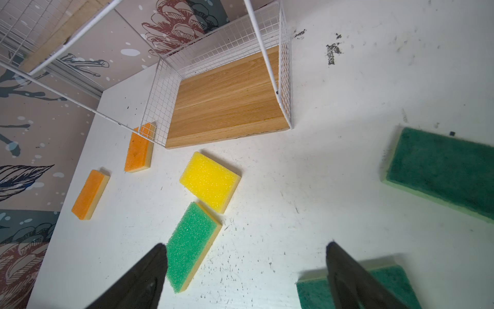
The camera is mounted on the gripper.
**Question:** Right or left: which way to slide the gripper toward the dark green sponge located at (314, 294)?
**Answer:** Right

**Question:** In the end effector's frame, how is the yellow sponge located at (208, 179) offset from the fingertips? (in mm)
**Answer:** Left by 66 mm; down by 98 mm; forward by 202 mm

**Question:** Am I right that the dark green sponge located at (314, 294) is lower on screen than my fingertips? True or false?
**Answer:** True

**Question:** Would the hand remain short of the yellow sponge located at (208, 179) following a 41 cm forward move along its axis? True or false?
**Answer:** False

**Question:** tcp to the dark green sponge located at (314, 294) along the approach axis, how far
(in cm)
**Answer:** Roughly 4.8 cm

